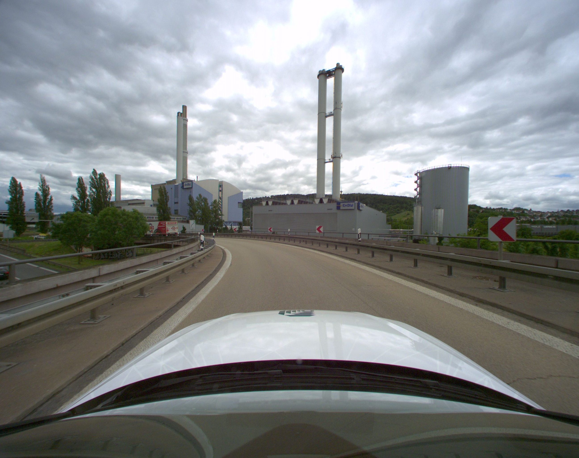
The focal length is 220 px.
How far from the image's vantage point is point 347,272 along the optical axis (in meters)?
6.99

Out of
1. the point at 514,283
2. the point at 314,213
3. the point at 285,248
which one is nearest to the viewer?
the point at 514,283

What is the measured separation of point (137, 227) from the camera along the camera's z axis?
3467 centimetres

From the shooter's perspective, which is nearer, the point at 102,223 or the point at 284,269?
the point at 284,269

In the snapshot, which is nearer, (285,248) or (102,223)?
(285,248)

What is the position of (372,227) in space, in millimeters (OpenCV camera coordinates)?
(28631, -209, 78341)

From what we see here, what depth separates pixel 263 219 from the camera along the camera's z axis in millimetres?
73761

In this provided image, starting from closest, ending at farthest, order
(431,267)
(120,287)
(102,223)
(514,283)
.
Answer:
1. (120,287)
2. (514,283)
3. (431,267)
4. (102,223)

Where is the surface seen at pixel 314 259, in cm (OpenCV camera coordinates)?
(100, 149, 1025)

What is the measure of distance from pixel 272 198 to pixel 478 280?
7047 cm

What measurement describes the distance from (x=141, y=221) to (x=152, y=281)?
37.9 m

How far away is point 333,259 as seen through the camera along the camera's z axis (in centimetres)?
1017

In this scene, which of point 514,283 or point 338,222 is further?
point 338,222

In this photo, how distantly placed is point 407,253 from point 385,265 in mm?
860

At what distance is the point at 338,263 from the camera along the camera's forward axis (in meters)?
8.89

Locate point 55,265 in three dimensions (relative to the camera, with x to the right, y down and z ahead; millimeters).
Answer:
(-36495, 5692, 33138)

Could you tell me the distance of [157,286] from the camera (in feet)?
18.6

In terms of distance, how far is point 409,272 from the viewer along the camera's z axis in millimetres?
6301

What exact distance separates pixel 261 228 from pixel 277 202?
1060cm

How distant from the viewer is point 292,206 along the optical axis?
68.0 metres

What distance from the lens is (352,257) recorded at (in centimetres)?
987

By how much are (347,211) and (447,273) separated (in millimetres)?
54826

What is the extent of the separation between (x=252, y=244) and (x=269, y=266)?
14803mm
